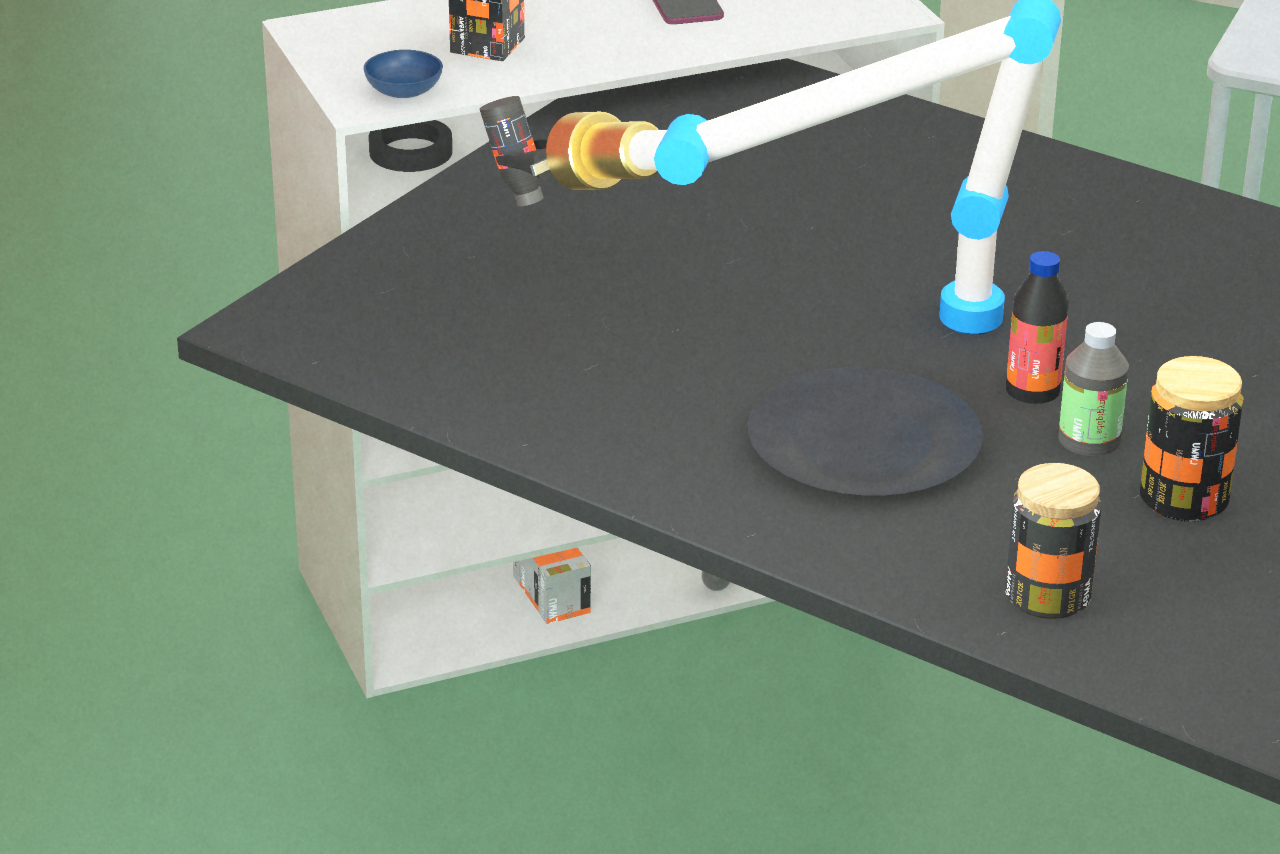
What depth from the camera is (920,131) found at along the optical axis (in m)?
3.609

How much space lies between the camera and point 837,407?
308.2 cm

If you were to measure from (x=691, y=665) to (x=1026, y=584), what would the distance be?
131.8 centimetres

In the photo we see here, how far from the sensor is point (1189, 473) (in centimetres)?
288.3

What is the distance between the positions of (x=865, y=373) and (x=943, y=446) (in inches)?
5.73

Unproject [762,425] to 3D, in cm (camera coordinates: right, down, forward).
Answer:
(12.4, -0.2, 303.4)

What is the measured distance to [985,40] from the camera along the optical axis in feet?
9.902

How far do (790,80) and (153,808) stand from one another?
4.005ft

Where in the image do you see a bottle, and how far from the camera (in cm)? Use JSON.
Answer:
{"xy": [1038, 333], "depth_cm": 305.2}

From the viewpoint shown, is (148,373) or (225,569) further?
(148,373)

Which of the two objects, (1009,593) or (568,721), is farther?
(568,721)

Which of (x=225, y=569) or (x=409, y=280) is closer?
(x=409, y=280)

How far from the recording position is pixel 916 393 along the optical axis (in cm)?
309.1

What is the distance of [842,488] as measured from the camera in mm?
2938

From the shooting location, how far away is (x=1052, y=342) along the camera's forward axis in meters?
3.060

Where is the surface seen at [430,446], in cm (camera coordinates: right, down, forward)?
(-21.3, 2.0, 304.2)

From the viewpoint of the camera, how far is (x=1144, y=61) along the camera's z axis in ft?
18.384

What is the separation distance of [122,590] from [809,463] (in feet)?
4.914
